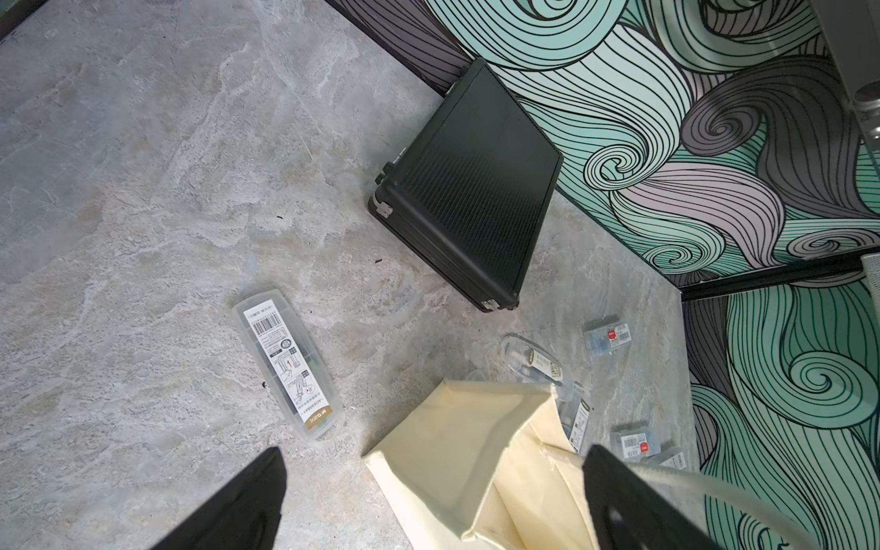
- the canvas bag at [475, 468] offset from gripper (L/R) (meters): 0.03 right
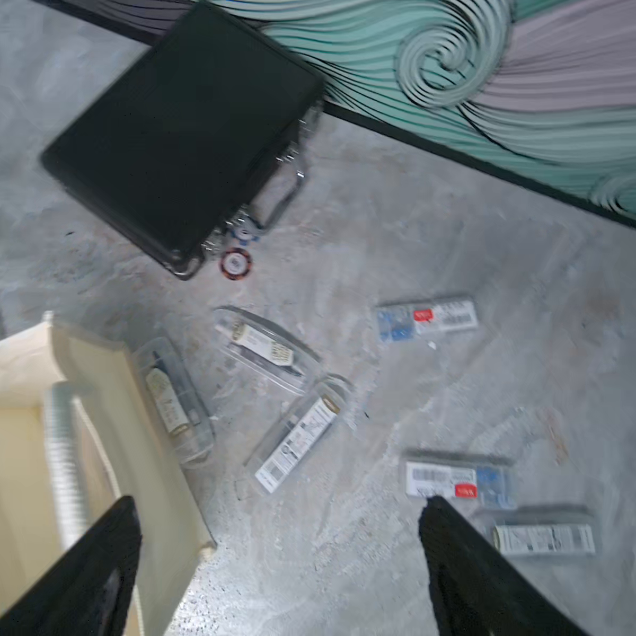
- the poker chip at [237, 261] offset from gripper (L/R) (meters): 0.04 left
